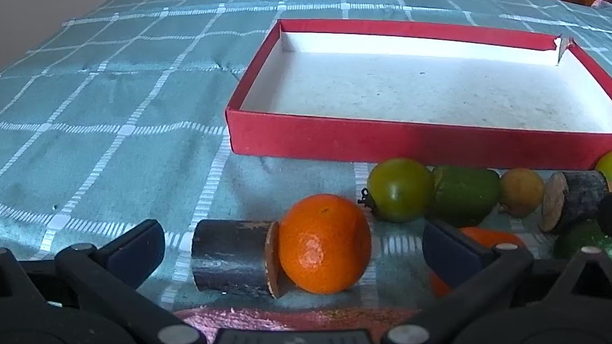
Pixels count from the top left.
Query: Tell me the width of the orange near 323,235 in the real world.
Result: The physical width of the orange near 323,235 comes out to 4.0 cm.
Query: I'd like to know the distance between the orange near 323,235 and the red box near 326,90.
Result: The estimated distance from the red box near 326,90 to the orange near 323,235 is 19.3 cm.
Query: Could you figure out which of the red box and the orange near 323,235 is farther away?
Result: Between the red box and the orange near 323,235, the object deeper in the scene is the red box.
